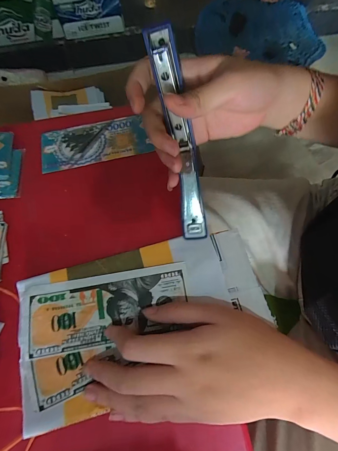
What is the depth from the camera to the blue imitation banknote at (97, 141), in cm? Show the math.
Opposite edges: (41, 154), (146, 134)
Actual span across the line of sight: about 13.1 cm
Span in pixels = sqrt((146 - 41)^2 + (154 - 134)^2) = 107 px
Focal length: about 260 px
Distance = focal length * actual span / span in pixels = 260 * 13.1 / 107 = 31.8 cm
